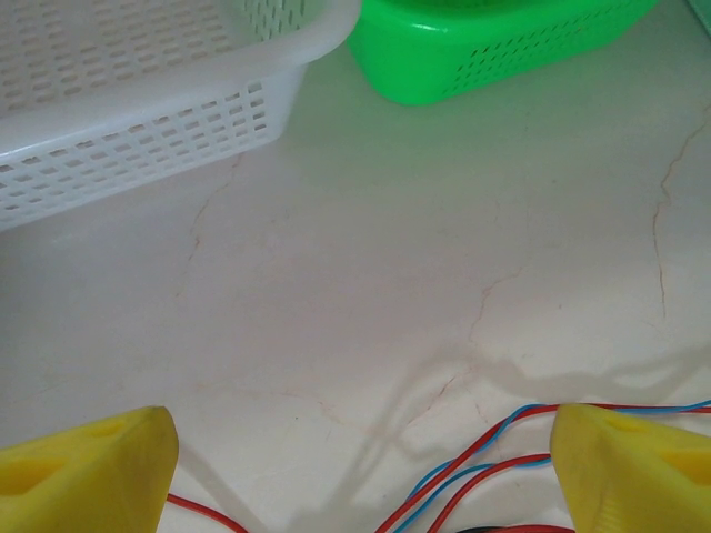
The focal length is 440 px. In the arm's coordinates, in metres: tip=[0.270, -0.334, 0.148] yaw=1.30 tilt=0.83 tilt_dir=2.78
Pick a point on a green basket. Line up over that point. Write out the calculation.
Green basket: pixel (423, 50)
Where the gripper would land: (338, 433)
Gap right in the image ≈ 0.035 m
Gap up in the image ≈ 0.168 m
Image right, in the arm's axes = (cos(yaw), sin(yaw)) = (cos(1.30), sin(1.30)) = (0.267, 0.964)
Image up, in the arm's axes = (-sin(yaw), cos(yaw)) = (-0.964, 0.267)
Move = gap right * image right + gap up * image up = 0.035 * (0.267, 0.964) + 0.168 * (-0.964, 0.267) = (-0.153, 0.079) m
Goal = tip + move = (0.270, -0.334) + (-0.153, 0.079) = (0.117, -0.255) m
Length of the move = sqrt((-0.153)^2 + 0.079^2) = 0.172 m
Already lined up (within 0.02 m)? 0.172 >= 0.02, so no
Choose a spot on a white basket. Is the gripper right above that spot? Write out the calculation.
White basket: pixel (127, 93)
Where the gripper would land: (338, 433)
Gap right in the image ≈ -0.078 m
Gap up in the image ≈ 0.108 m
Image right, in the arm's axes = (cos(yaw), sin(yaw)) = (cos(1.30), sin(1.30)) = (0.267, 0.964)
Image up, in the arm's axes = (-sin(yaw), cos(yaw)) = (-0.964, 0.267)
Move = gap right * image right + gap up * image up = -0.078 * (0.267, 0.964) + 0.108 * (-0.964, 0.267) = (-0.125, -0.046) m
Goal = tip + move = (0.270, -0.334) + (-0.125, -0.046) = (0.145, -0.380) m
Length of the move = sqrt((-0.125)^2 + (-0.046)^2) = 0.133 m
Lined up (within 0.02 m)? 0.133 >= 0.02, so no
